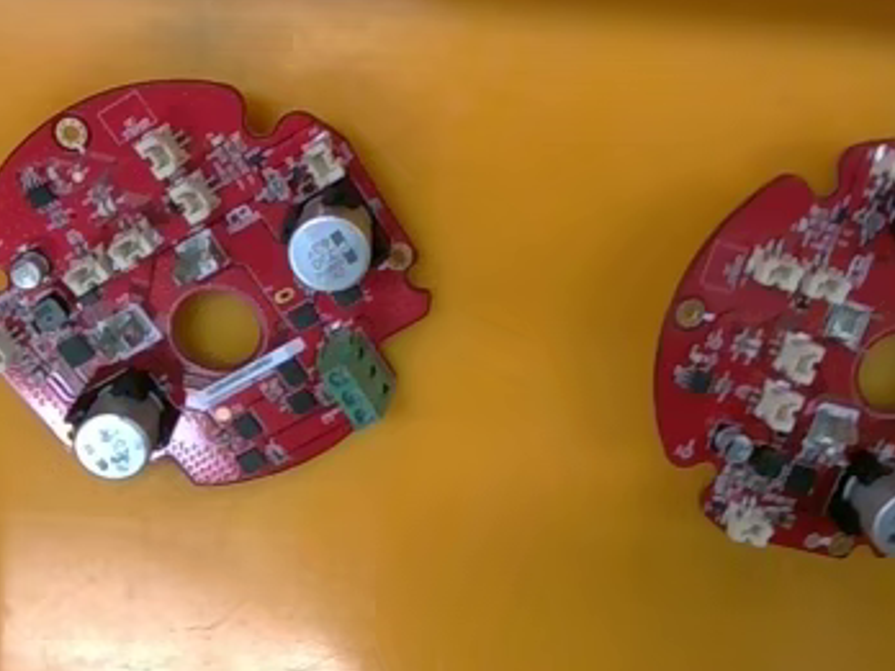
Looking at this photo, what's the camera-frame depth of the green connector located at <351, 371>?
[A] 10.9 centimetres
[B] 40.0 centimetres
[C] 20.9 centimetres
C

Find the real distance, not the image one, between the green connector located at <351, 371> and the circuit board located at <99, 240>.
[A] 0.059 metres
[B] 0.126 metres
A

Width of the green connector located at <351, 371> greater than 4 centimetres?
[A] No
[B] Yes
A

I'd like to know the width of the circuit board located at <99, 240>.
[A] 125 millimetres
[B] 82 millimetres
B

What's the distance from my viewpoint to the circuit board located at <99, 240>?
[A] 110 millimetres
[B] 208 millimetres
B

